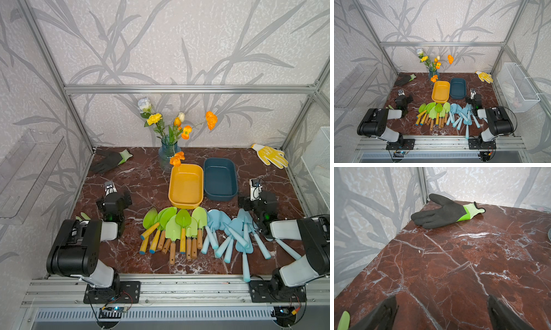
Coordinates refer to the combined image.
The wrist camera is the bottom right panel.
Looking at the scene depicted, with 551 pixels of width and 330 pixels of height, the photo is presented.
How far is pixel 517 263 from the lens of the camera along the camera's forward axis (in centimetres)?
20.1

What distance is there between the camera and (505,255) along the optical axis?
0.216m

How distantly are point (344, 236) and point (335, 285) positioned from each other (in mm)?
111

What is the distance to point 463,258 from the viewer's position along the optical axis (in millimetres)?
213

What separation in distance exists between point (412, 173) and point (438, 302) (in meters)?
0.434

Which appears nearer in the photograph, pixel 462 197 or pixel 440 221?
pixel 440 221

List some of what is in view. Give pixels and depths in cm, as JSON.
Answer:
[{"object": "black-and-green glove", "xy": [442, 212], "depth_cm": 30.5}]

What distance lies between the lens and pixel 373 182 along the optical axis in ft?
0.787

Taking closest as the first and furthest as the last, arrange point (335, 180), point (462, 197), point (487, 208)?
point (335, 180), point (487, 208), point (462, 197)

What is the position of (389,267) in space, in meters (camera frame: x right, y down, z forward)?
(-0.120, 0.042, 0.206)

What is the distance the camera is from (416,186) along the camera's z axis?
15.68 inches

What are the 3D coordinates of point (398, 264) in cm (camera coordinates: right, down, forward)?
(-10.1, 3.5, 21.1)

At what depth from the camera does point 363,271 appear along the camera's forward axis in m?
0.203

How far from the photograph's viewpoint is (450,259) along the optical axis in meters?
0.213

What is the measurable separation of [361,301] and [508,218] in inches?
17.04

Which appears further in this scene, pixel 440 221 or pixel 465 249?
pixel 440 221

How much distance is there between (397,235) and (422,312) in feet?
0.695

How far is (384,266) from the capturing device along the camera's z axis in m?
0.210
